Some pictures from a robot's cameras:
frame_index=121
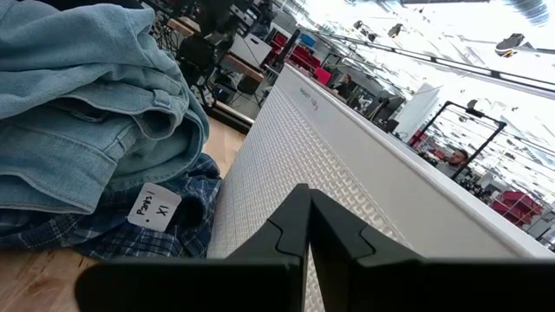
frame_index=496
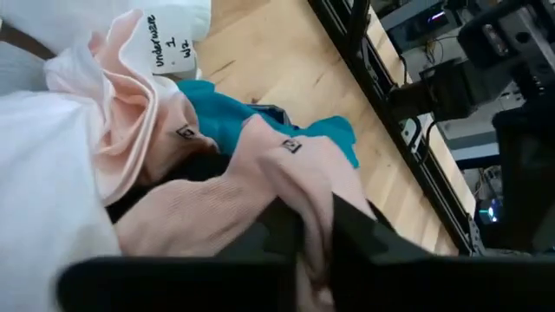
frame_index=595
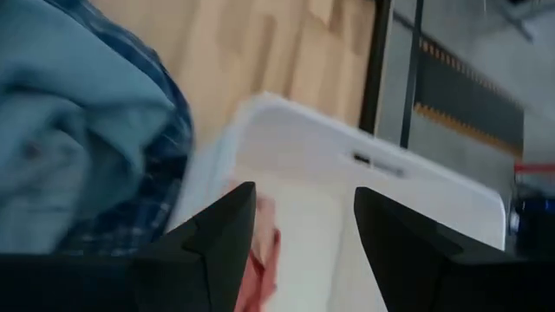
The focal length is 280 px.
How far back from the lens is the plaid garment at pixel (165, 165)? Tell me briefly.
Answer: Somewhere near 27.7 cm.
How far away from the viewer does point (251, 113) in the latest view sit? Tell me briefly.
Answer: It's roughly 16.3 cm from the lens.
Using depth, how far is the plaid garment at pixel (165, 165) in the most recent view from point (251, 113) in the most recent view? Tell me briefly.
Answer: Looks like 15.2 cm.
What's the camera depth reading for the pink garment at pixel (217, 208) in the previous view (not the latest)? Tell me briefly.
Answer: 10.0 cm or so.
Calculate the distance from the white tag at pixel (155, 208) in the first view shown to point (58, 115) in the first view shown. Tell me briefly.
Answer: Around 12.3 cm.
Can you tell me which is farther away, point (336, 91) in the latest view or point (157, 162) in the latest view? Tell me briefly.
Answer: Point (336, 91) in the latest view.
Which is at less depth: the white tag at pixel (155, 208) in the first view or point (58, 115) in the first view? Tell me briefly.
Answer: That's point (58, 115) in the first view.
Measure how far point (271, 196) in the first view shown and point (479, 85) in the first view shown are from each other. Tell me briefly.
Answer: approx 487.0 cm
